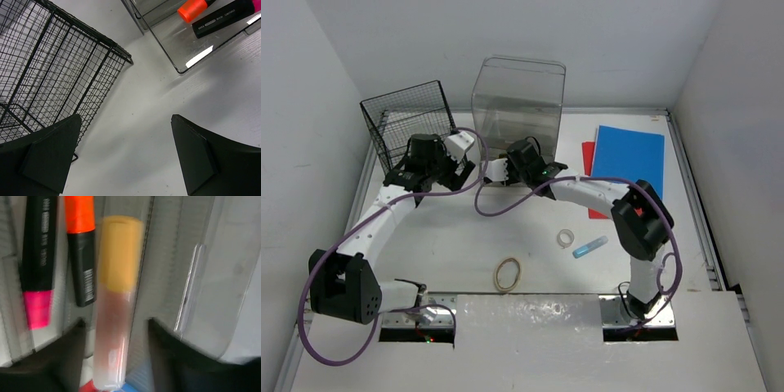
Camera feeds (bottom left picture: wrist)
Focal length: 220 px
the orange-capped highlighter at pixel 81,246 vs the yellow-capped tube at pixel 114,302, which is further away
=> The farther one is the orange-capped highlighter.
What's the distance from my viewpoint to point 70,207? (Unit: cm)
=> 16.7 cm.
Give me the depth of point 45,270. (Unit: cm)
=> Roughly 16.6 cm from the viewpoint.
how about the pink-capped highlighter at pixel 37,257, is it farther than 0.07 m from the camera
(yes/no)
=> Yes.
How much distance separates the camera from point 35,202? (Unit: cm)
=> It's about 14.7 cm away.
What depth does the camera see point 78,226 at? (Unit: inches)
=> That's 6.9 in.
